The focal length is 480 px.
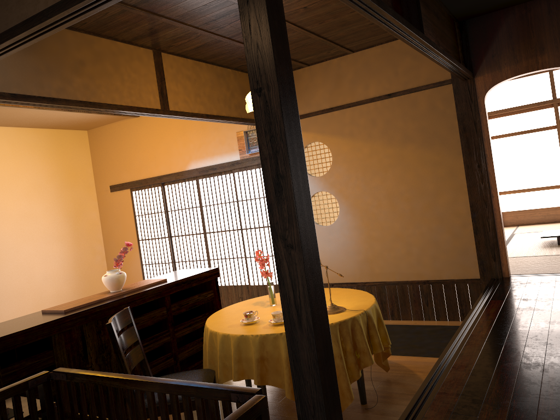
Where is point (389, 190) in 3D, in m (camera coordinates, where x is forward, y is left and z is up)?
(5.35, -1.20, 0.07)

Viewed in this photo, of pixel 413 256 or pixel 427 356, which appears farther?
pixel 413 256

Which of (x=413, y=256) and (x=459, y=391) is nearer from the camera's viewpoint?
(x=459, y=391)

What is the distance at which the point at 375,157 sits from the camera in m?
5.40

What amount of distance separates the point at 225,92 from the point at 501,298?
3.37 meters

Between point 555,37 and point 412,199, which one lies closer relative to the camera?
point 555,37

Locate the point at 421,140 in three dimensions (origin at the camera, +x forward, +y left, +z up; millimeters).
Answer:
(5130, -1496, 584)

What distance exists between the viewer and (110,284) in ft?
12.6

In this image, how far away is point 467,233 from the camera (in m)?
4.96

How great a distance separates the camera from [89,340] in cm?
338

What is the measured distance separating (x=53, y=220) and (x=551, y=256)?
6.67 metres

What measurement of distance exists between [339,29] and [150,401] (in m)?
3.77

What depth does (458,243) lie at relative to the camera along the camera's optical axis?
5014 millimetres

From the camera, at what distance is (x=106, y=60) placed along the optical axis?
3.93m

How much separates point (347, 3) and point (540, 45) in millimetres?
3035

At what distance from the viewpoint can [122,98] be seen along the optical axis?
403 cm

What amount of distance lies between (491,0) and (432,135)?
1.36 meters

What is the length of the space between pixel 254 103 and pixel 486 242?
13.2 ft

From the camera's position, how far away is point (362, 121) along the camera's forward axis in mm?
5453

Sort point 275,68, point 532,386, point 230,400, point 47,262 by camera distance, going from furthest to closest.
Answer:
point 47,262 > point 532,386 > point 230,400 > point 275,68

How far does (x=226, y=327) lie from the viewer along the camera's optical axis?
3434 mm

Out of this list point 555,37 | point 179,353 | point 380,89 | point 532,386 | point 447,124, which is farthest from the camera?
point 380,89

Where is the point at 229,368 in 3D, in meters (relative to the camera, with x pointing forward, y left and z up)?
(3.27, 0.34, -1.17)
